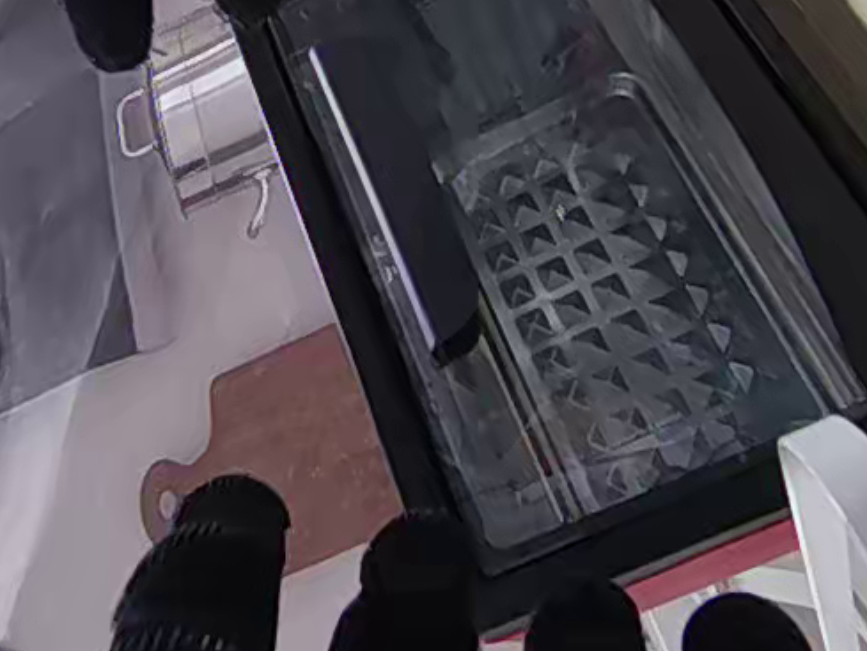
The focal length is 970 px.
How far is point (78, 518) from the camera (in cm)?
69.4
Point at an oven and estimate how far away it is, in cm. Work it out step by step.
Position in the image: (642, 281)
Opposite edges: (342, 335), (780, 42)
Apparent span = √((780 - 342)² + (335 - 42)²) = 527 px
Actual span ≈ 17.8 cm
Depth = focal length × actual span / apparent span = 970 × 17.8 / 527 = 32.8 cm
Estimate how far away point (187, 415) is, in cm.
68.9
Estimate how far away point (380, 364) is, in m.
0.313
